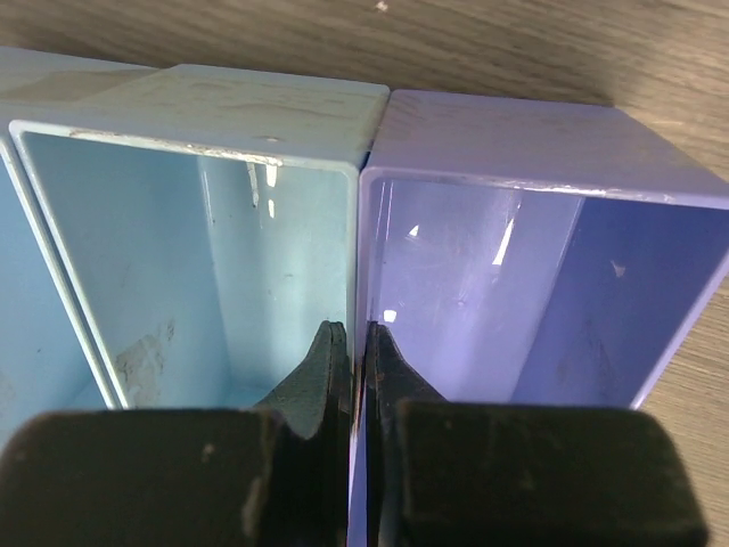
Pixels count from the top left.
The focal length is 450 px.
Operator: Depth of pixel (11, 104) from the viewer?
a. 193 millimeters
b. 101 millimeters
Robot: b
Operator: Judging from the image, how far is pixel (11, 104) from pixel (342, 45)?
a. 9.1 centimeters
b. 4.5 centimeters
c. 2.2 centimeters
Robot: a
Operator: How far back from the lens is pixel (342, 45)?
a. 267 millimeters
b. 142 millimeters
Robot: b
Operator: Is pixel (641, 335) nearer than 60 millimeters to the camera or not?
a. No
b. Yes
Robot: a
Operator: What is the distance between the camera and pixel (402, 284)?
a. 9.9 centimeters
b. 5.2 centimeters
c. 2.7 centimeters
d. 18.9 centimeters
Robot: d
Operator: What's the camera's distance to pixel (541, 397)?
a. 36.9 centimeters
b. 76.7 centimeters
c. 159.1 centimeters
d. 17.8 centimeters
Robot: d
